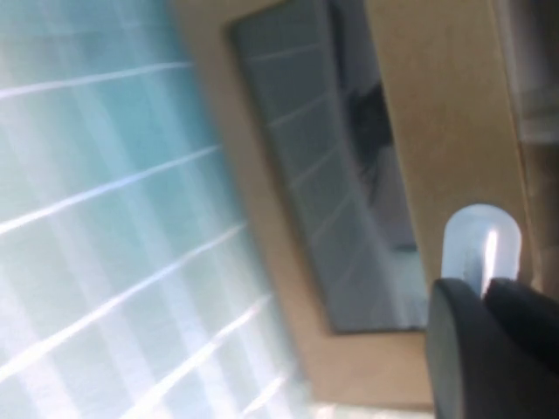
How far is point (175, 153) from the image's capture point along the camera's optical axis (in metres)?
0.29

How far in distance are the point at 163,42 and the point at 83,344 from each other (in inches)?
6.67

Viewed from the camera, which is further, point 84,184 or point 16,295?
point 84,184

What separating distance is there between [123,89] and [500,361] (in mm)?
243

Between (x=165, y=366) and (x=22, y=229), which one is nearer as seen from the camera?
(x=22, y=229)

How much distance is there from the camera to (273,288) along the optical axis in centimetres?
34.2

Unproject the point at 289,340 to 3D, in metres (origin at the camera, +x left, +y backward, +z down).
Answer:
(-0.011, -0.347, 0.083)

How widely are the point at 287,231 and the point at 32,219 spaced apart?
0.14 meters

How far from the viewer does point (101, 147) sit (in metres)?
0.25

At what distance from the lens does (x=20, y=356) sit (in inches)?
8.17

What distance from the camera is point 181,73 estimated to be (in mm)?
306

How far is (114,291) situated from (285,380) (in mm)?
140

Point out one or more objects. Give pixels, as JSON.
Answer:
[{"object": "small translucent white knob", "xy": [480, 238]}]

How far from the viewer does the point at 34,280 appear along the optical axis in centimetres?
21.7

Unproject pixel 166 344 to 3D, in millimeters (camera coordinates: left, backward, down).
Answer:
(53, -265, 65)

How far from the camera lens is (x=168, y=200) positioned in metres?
0.28

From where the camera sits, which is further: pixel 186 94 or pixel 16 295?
pixel 186 94

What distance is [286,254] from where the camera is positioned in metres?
0.31
